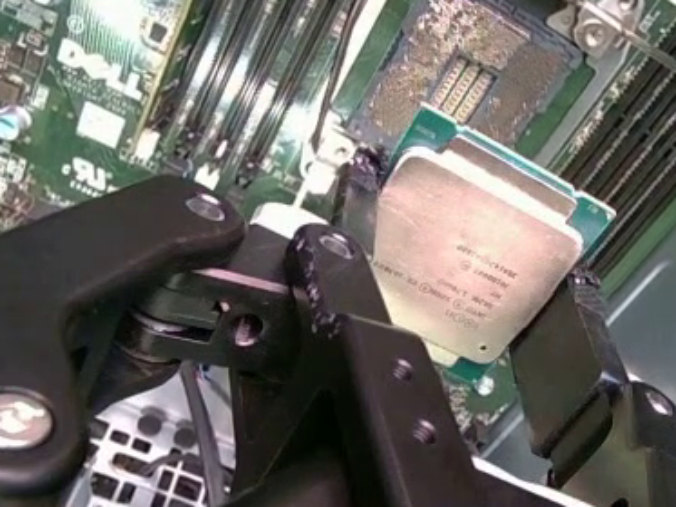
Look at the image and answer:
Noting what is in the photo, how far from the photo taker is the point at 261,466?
0.099 metres

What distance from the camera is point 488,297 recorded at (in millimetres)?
149

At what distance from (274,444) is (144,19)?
16.5cm

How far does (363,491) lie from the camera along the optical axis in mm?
72

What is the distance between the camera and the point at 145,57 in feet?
0.753

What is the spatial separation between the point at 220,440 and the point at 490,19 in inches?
8.52

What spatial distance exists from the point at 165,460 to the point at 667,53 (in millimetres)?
250

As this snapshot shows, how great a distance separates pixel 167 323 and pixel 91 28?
0.497ft

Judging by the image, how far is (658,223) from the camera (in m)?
0.240

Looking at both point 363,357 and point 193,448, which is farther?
point 193,448

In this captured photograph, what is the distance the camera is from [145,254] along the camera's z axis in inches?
3.68

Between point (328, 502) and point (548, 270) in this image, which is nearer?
point (328, 502)

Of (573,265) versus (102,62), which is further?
(102,62)

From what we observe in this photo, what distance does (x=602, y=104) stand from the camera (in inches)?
8.67

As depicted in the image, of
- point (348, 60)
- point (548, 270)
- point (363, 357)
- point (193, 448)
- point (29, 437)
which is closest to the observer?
point (29, 437)

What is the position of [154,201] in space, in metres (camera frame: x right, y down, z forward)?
(-0.026, -0.007, 0.105)

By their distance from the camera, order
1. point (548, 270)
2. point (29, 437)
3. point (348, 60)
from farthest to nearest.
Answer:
point (348, 60), point (548, 270), point (29, 437)

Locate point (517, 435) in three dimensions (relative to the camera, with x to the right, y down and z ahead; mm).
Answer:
(73, 74, 282)

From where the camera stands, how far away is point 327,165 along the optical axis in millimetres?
235

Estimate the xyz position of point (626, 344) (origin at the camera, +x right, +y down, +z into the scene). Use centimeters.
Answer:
(10.1, 3.2, 24.2)

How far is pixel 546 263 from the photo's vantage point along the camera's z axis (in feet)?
0.470

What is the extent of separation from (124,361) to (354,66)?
5.62 inches

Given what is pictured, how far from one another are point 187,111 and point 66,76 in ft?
0.128
